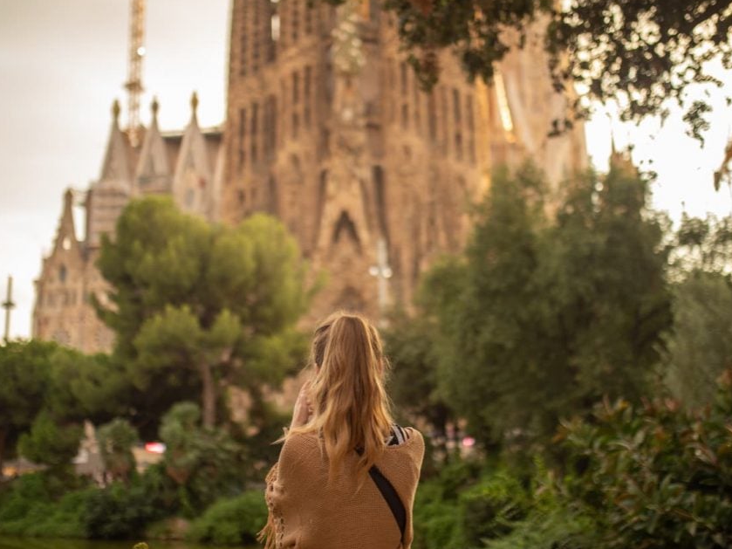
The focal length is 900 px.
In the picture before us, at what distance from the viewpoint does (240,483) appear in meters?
19.4

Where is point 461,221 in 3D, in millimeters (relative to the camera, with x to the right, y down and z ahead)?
(4052, -2248, 37872)

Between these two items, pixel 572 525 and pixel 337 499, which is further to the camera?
pixel 572 525

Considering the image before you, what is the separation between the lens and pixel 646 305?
1433 cm

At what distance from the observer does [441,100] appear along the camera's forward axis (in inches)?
1490

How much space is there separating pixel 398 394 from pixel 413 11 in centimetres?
1516

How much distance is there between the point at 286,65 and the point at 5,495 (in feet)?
76.3

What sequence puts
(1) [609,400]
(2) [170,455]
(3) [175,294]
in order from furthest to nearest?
1. (3) [175,294]
2. (2) [170,455]
3. (1) [609,400]

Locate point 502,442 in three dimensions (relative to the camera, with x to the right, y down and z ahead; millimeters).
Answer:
(2510, 3090, 16545)

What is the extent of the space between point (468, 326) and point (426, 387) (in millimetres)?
5983

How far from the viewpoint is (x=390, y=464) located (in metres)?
2.37

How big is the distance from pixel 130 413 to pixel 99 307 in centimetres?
326

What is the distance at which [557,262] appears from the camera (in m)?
14.6

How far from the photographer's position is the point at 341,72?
35.8 m

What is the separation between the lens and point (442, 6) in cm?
643

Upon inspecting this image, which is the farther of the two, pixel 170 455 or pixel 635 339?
pixel 170 455

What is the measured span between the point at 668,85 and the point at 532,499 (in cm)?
398

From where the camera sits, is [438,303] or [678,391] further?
[438,303]

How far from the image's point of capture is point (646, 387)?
1360 cm

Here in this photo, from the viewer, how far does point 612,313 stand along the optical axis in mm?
14298

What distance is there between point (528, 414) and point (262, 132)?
26.2m

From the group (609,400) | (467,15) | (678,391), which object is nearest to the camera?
(467,15)

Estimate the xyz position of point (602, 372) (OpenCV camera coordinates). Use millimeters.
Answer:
(3689, 1525, 14007)
